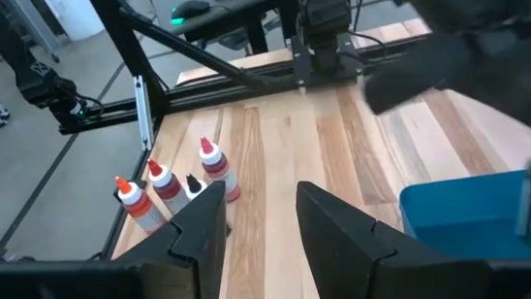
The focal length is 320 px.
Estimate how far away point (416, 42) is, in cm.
60.6
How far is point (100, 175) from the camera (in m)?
2.012
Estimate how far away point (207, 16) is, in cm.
92.2
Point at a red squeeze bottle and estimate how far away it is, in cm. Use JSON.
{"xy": [214, 160], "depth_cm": 42.2}
